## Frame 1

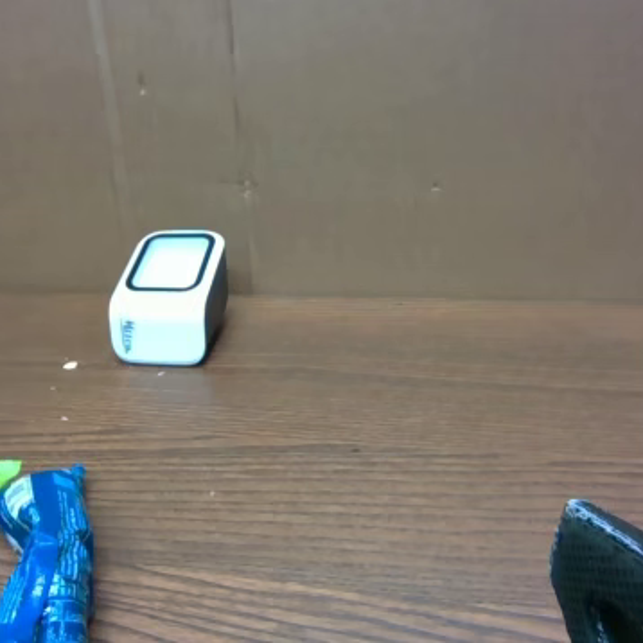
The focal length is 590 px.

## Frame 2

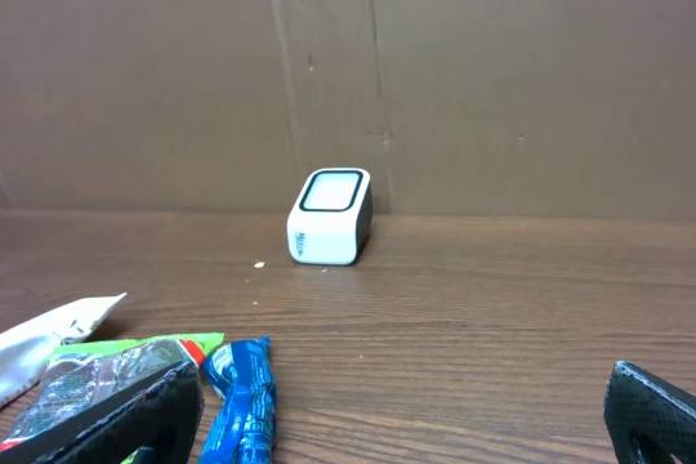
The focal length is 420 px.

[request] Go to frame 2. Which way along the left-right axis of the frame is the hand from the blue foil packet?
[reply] right
